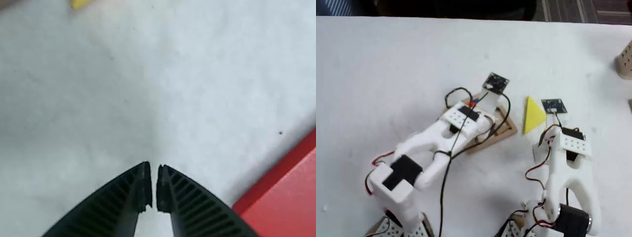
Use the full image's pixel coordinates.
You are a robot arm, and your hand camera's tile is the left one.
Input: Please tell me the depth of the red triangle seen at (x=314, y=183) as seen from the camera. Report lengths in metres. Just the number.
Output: 0.116
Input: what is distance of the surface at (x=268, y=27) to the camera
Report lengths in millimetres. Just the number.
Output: 105
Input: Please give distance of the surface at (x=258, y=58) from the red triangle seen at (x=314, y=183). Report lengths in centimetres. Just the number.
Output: 5.3
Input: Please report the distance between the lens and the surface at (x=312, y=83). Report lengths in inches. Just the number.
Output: 4.3
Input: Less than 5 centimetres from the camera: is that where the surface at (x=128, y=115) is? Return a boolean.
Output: False
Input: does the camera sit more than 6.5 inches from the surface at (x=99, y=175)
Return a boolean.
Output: False
